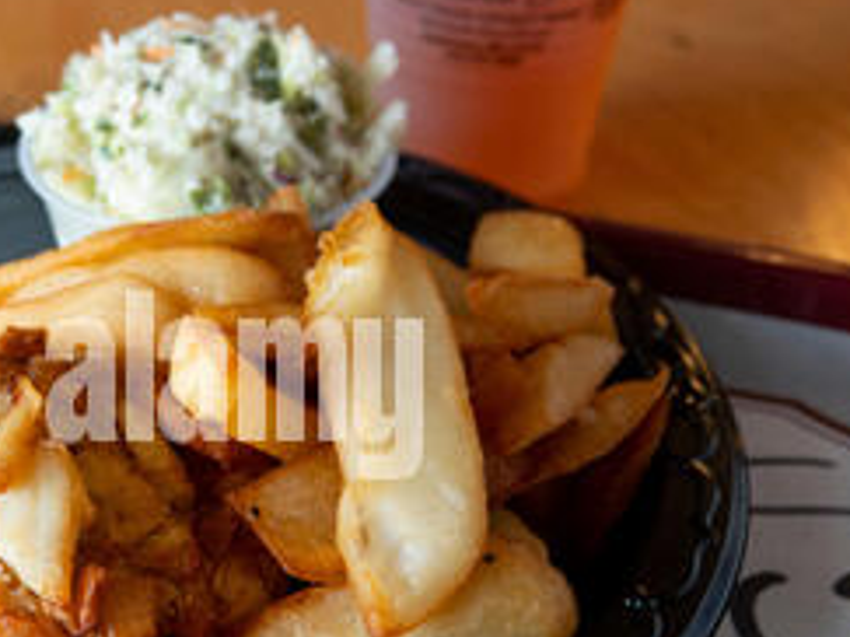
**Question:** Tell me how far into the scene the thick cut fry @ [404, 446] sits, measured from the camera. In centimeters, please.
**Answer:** About 34.6 cm.

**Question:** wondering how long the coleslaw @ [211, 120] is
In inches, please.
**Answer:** Somewhere around 3.2 in.

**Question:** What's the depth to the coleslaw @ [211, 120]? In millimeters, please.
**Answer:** 444 mm from the camera.

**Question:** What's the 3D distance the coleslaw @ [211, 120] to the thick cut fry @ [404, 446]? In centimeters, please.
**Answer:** About 12.3 cm, straight-line.

